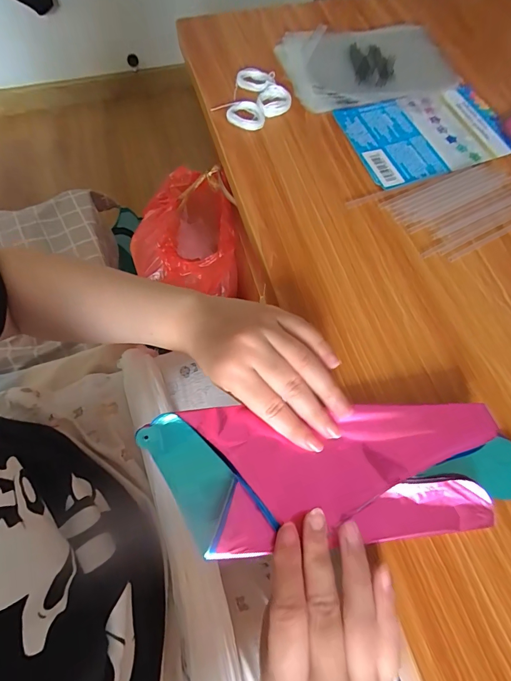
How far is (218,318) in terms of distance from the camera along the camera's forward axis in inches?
10.89

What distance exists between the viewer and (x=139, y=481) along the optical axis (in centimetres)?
42.0

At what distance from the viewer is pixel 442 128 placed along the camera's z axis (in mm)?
398

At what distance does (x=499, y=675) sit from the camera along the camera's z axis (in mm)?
206

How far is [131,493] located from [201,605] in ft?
0.471

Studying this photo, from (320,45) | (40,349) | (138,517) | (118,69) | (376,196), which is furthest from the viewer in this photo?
(118,69)

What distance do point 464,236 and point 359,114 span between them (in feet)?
0.610

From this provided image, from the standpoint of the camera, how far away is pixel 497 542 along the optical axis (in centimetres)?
23.6

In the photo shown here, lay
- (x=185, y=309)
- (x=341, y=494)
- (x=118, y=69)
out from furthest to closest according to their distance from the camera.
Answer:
(x=118, y=69)
(x=185, y=309)
(x=341, y=494)

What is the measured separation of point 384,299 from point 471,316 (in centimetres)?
7.6

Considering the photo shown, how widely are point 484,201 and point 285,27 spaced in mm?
335

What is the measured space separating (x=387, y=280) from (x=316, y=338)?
106mm

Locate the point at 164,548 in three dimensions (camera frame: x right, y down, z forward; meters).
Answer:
(-0.105, 0.238, 0.400)

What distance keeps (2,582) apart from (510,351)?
0.398 metres

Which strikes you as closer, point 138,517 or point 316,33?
point 138,517

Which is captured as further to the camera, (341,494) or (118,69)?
(118,69)

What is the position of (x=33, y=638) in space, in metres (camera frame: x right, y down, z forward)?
(-0.135, 0.181, 0.213)

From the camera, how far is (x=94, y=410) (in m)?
0.448

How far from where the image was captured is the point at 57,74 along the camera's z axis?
1549 millimetres

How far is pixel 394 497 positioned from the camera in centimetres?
23.8

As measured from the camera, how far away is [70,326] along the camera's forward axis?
332mm

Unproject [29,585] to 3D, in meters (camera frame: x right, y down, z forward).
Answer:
(-0.145, 0.157, 0.223)

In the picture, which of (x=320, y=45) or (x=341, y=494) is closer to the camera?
(x=341, y=494)
